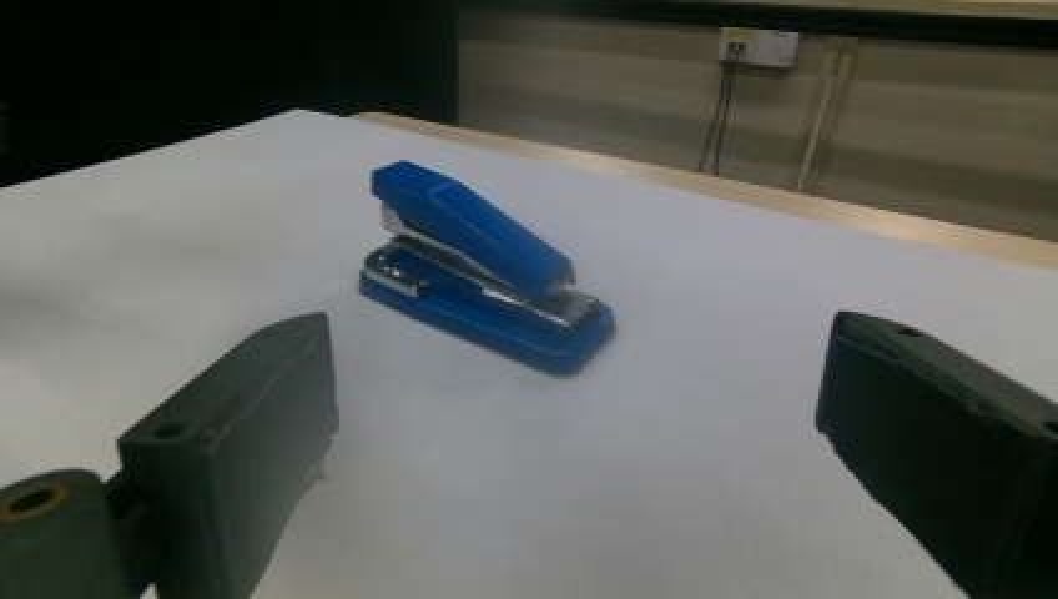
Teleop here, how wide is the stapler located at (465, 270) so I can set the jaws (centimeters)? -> 5.8 cm.
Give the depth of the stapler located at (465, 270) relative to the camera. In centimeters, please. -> 25.9 cm.
